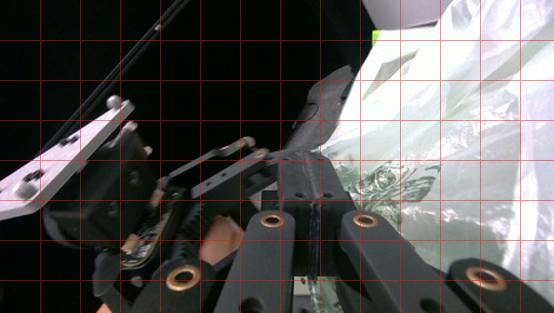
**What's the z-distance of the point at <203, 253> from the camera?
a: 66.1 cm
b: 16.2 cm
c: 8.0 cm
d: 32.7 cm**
b

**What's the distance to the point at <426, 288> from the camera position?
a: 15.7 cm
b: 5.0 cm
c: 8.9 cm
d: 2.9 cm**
b

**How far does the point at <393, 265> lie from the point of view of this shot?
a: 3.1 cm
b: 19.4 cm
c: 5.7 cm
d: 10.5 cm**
c

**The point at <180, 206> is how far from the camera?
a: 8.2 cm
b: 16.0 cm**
b

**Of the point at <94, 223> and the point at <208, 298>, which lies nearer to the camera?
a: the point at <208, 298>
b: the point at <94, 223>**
a

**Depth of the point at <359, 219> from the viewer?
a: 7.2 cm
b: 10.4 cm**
a

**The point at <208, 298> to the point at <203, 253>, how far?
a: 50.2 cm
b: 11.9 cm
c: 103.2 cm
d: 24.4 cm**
b

